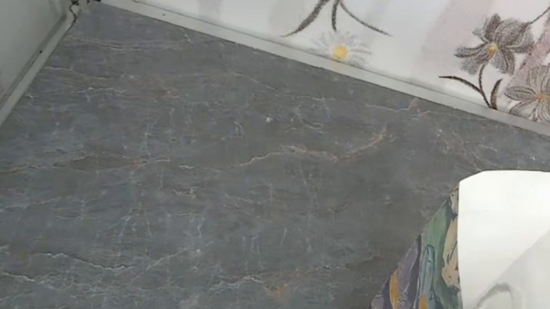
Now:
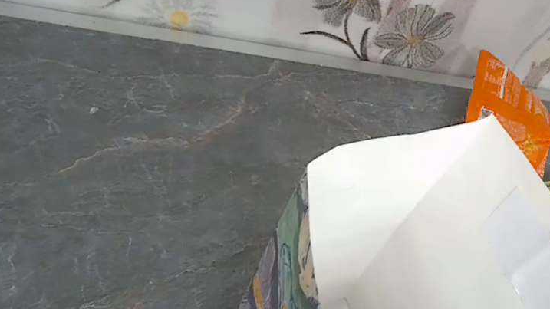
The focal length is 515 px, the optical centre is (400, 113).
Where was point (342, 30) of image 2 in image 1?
[476, 78]
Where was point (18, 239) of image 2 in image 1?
[204, 213]
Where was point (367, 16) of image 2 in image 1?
[501, 68]
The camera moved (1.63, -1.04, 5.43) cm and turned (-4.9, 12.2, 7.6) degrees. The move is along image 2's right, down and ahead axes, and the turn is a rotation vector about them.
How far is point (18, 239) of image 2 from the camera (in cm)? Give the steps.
Match in image 1: (204, 213)
Lens distortion: small, but non-square pixels can throw off triangulation
Depth ≈ 38.6 cm
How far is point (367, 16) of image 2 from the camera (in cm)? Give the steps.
Match in image 1: (501, 68)
Lens distortion: small, but non-square pixels can throw off triangulation
Depth ≈ 61.5 cm
